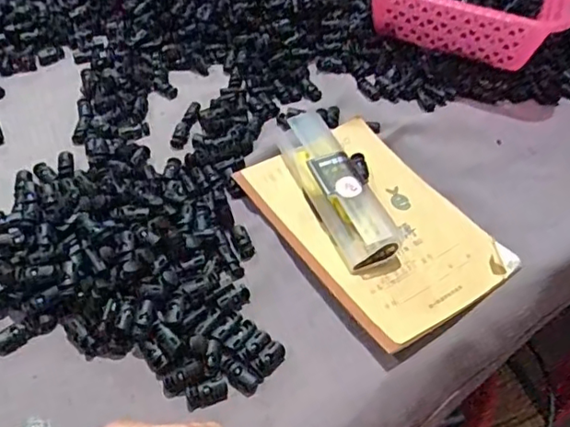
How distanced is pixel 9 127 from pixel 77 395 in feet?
0.937

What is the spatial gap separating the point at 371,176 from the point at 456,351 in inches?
6.61

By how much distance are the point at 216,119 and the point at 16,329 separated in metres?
0.260

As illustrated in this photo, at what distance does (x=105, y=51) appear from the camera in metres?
0.613

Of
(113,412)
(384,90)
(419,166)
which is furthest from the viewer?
(384,90)

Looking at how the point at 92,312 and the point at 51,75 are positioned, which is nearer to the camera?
the point at 92,312

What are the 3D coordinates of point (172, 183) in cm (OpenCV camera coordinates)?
(-9.7, -2.6, 49.2)

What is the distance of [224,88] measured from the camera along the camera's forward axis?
23.34 inches

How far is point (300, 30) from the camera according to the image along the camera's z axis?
2.018 ft

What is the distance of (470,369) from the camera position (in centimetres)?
45.2

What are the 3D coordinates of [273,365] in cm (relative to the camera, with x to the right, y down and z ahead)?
(-0.8, 10.7, 39.7)

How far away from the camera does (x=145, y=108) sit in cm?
56.4

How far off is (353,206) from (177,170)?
0.538 feet

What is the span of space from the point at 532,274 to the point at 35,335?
15.22 inches

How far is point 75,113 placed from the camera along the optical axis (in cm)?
55.0

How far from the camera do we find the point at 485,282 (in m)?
0.443

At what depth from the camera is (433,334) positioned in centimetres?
42.4

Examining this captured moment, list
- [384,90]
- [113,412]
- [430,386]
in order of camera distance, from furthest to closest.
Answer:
[384,90], [430,386], [113,412]

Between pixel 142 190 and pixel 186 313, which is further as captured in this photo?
pixel 142 190

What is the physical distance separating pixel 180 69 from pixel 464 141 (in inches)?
11.99

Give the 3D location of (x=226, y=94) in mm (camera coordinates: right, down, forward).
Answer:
(-61, -123, 583)

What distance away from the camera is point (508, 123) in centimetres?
56.9
